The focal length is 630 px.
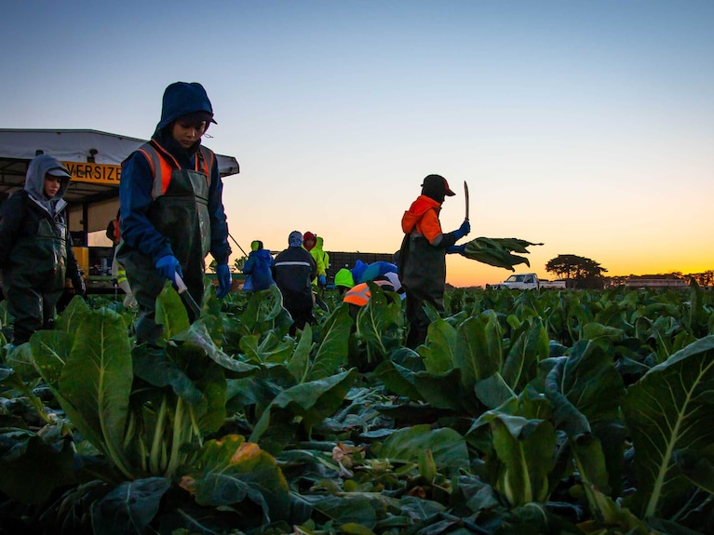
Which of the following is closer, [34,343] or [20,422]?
[34,343]

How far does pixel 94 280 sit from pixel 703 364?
1120 centimetres

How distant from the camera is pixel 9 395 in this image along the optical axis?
3507 mm

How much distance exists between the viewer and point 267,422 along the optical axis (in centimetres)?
209

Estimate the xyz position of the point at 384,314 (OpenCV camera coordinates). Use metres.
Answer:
(0.21, 0.36, 4.78)

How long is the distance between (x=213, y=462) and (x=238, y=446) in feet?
0.33

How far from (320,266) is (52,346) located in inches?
492

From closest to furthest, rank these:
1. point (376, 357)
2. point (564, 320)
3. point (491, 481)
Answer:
1. point (491, 481)
2. point (376, 357)
3. point (564, 320)

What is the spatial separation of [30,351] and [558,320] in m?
4.83

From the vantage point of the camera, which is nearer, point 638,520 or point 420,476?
point 638,520

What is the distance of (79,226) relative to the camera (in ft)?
44.3

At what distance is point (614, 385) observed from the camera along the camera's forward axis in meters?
1.93

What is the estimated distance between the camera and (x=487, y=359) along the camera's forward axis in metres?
2.67

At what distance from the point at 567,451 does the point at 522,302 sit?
5418 mm

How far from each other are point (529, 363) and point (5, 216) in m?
4.30

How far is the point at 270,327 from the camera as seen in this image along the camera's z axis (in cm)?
525

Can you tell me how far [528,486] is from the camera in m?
1.73

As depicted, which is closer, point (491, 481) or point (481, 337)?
point (491, 481)

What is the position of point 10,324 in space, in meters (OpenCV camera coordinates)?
(-4.14, 0.68, 7.41)

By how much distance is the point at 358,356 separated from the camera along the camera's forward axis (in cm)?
478

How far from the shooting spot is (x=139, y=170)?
10.6ft

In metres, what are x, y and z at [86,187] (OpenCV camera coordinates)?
(-5.14, -1.52, 11.78)

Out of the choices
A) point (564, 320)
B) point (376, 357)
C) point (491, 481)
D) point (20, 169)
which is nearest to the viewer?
point (491, 481)
